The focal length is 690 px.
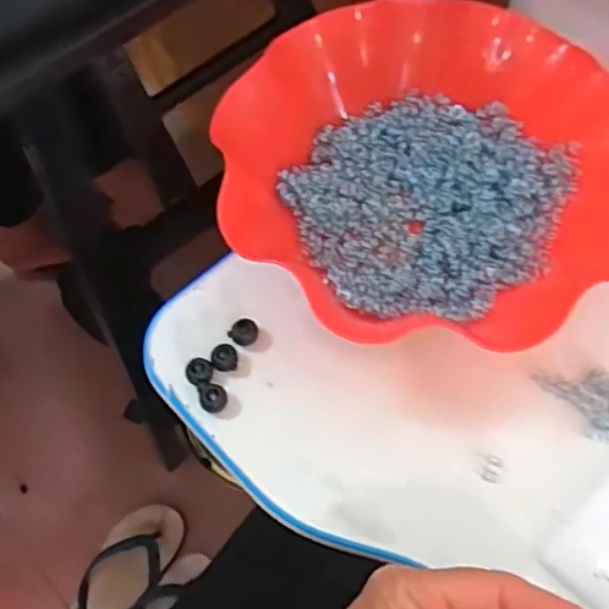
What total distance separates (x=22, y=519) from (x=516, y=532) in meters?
0.823

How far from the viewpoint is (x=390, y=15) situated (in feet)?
1.469

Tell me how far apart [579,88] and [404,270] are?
14.1 cm

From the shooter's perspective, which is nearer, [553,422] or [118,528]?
[553,422]

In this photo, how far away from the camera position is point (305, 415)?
379mm

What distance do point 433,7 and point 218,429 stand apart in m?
0.282

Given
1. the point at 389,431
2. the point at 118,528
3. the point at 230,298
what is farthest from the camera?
the point at 118,528

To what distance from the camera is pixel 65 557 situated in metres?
0.946

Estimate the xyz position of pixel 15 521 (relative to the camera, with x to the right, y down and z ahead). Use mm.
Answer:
(-431, 322, 955)

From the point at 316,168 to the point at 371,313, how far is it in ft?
0.353

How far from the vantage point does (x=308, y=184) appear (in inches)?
17.04

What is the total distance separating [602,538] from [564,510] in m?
0.021

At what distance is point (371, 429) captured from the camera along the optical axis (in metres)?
0.371

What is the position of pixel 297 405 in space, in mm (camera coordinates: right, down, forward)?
(-6, 57, 381)

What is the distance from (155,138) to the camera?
0.562m

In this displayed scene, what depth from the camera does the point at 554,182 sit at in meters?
0.421

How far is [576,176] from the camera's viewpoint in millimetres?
419

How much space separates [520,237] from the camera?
0.413m

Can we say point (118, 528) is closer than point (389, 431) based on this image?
No

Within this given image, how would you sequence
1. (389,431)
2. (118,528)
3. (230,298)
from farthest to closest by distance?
(118,528), (230,298), (389,431)

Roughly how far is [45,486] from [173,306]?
708mm

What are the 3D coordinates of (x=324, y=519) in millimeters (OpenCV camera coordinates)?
(9, 114, 358)

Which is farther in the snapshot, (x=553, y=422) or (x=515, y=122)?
(x=515, y=122)
